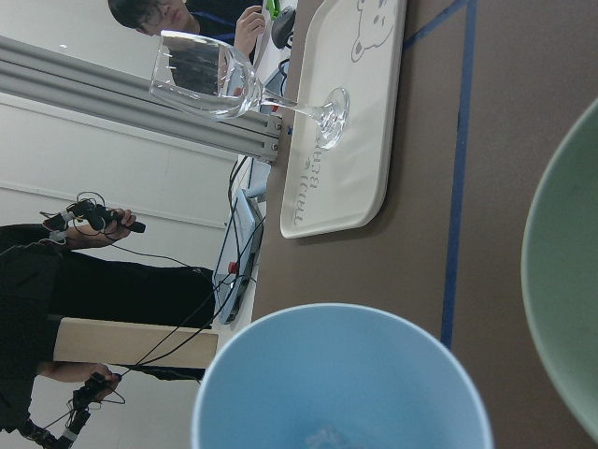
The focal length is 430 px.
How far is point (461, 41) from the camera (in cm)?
31.3
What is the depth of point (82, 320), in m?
1.100
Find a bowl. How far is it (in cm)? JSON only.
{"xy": [316, 376], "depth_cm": 18.6}
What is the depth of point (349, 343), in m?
0.181
